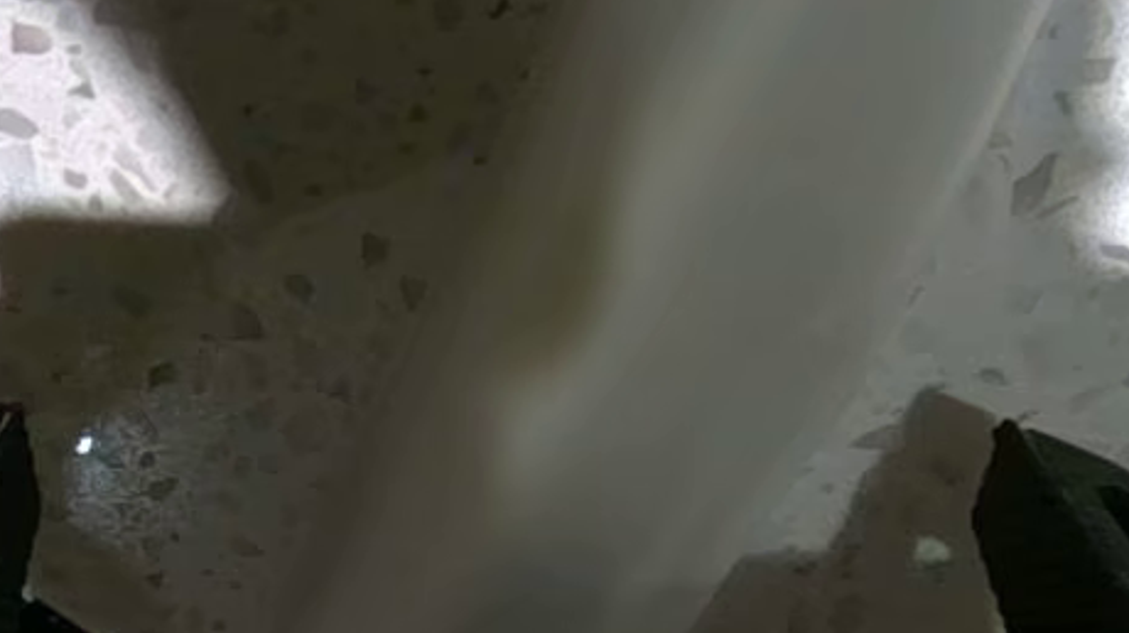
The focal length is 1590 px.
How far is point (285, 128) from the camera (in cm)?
13.5
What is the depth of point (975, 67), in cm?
12.2
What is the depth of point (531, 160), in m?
0.131
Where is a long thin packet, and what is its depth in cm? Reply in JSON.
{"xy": [739, 214], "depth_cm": 12.7}
